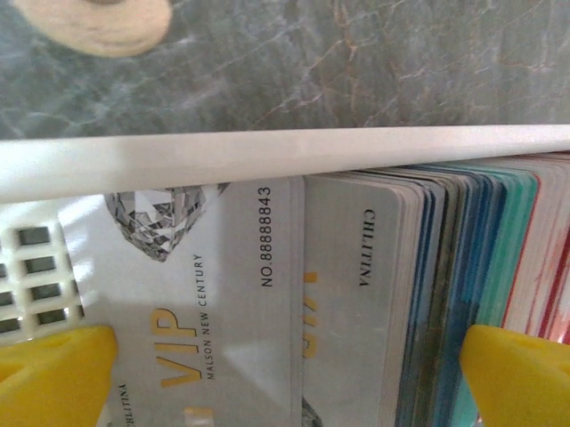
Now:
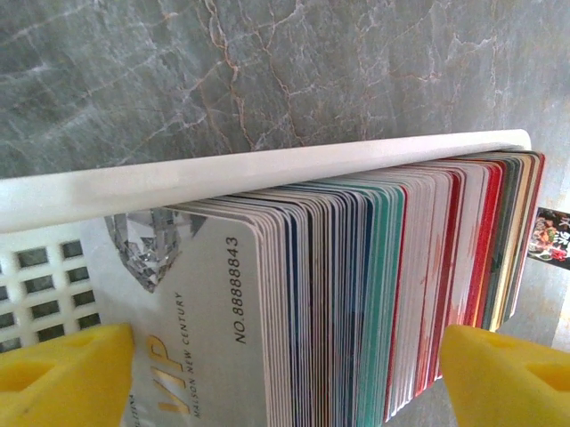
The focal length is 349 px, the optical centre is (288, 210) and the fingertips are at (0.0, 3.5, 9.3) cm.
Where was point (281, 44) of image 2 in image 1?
[398, 25]
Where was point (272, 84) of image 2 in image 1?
[384, 66]
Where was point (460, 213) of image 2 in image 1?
out of view
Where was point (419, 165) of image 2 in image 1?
[538, 156]
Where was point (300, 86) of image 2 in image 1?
[410, 70]
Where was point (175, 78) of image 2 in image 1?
[299, 55]
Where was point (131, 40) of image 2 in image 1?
[264, 16]
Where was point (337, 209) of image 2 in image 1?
[471, 190]
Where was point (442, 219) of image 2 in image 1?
[565, 214]
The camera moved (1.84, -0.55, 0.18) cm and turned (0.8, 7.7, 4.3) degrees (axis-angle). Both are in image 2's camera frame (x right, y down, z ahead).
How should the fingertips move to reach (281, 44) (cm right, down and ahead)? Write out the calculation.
In image 1: (398, 25)
Lens distortion: small
Without the rotation = (398, 25) rotated by (-0.8, -7.7, -4.3) degrees = (334, 31)
Disparity in x = 334 - 281 = 53 px
Pixels from centre = 334 - 288 = 46 px
Depth = (focal length * move right - pixels from centre * move ahead) / disparity = (349 * 1.84 - 46 * 0.18) / 53 = (642.16 - 8.28) / 53 = 633.88 / 53 = 12.0 cm
Right of the camera = (x - centre x) * depth / focal length = (281 - 288) * 12.0 / 349 = -0.2 cm
Down from the camera = (y - centre y) * depth / focal length = (44 - 210) * 12.0 / 349 = -5.7 cm
From the fingertips = (right, down, depth) - fingertips = (-0.2, -5.7, 12.0) - (0.0, 3.5, 9.3) = (-0.2, -9.2, 2.7) cm
Between the fingers? no
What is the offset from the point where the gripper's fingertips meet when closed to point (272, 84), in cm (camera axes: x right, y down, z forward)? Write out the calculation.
In image 1: (384, 66)
Lens distortion: small
Without the rotation = (384, 66) rotated by (-0.8, -7.7, -4.3) degrees = (324, 70)
Disparity in x = 324 - 272 = 52 px
Pixels from centre = 324 - 288 = 36 px
Depth = (focal length * move right - pixels from centre * move ahead) / disparity = (349 * 1.84 - 36 * 0.18) / 52 = (642.16 - 6.48) / 52 = 635.68 / 52 = 12.2 cm
Right of the camera = (x - centre x) * depth / focal length = (272 - 288) * 12.2 / 349 = -0.6 cm
Down from the camera = (y - centre y) * depth / focal length = (84 - 210) * 12.2 / 349 = -4.4 cm
From the fingertips = (right, down, depth) - fingertips = (-0.6, -4.4, 12.2) - (0.0, 3.5, 9.3) = (-0.6, -7.9, 2.9) cm
Between the fingers? no
